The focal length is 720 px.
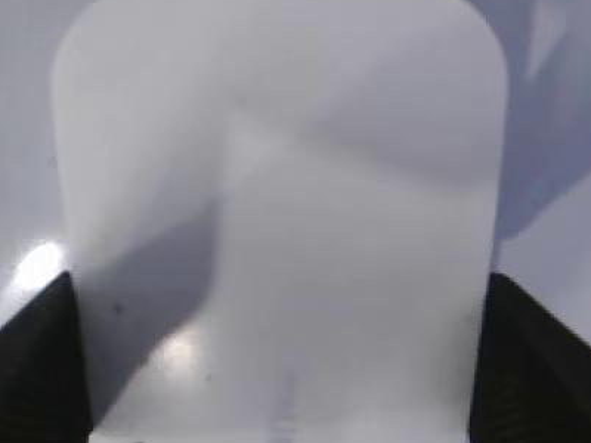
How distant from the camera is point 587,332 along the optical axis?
15.9 cm

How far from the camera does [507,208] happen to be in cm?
14.2

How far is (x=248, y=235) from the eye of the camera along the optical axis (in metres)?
0.104

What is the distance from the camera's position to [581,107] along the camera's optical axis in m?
0.131

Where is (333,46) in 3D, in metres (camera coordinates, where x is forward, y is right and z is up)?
(0.094, 0.005, 0.023)

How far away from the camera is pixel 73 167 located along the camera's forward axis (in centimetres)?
10.0

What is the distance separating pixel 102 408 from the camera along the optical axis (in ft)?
0.376

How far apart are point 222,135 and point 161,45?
1.4cm

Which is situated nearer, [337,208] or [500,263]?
[337,208]

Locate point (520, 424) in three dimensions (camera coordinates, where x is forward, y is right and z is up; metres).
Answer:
(0.095, 0.029, -0.026)

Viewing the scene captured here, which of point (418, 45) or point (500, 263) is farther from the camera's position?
point (500, 263)

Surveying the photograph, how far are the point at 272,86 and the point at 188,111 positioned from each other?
0.012 metres

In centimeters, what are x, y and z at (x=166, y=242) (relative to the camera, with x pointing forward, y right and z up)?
(10.4, -1.9, -0.3)

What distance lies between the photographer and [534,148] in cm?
13.5

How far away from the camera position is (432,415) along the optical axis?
0.116 metres

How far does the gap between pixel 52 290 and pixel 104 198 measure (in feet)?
0.058

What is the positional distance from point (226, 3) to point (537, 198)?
78mm

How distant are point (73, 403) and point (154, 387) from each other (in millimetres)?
13

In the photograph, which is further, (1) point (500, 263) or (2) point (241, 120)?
(1) point (500, 263)

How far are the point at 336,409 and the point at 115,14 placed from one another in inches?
2.64

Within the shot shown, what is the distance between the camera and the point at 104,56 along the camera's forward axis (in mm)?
95
